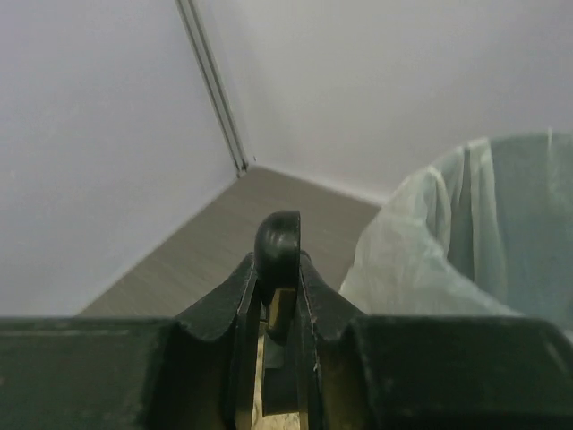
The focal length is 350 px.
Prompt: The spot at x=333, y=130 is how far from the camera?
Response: 0.68 meters

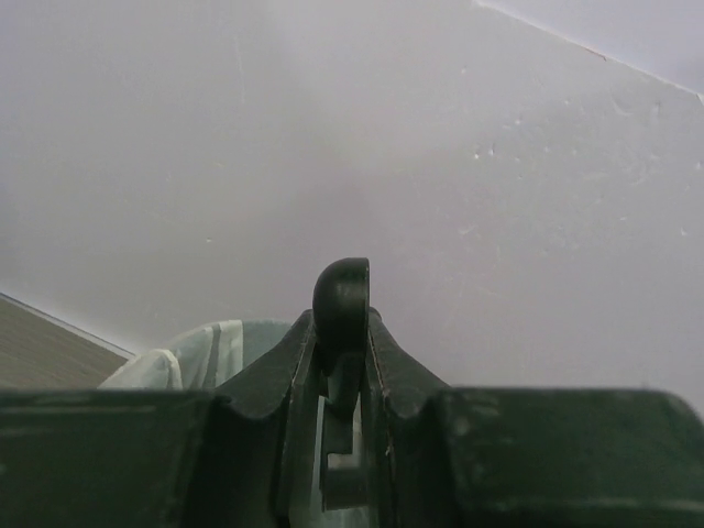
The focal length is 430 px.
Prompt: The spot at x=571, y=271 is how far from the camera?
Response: 0.46 meters

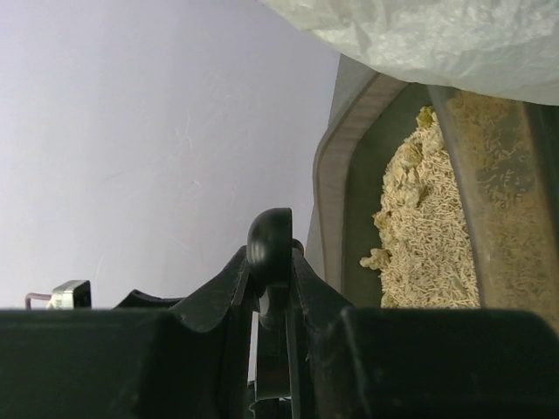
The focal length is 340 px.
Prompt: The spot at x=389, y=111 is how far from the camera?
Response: 0.35 meters

